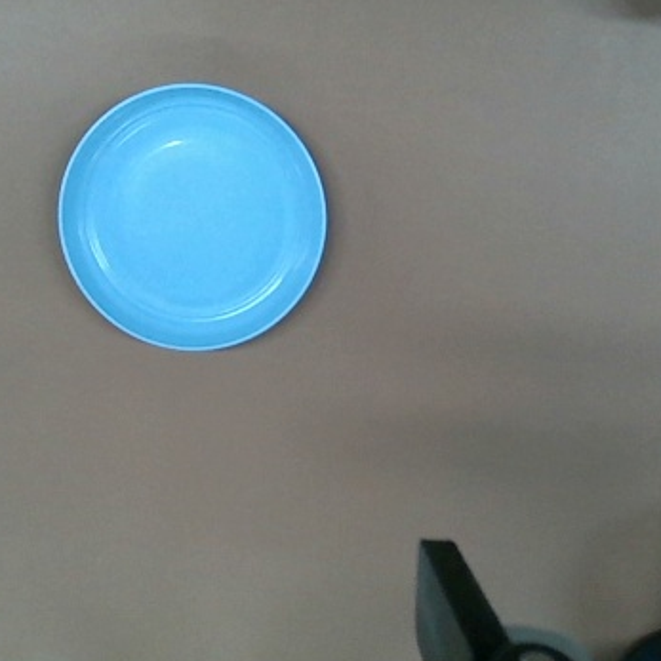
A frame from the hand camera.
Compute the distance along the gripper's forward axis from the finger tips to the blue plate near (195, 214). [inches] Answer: 16 inches
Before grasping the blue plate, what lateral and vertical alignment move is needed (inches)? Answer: left 1 inch, up 3 inches
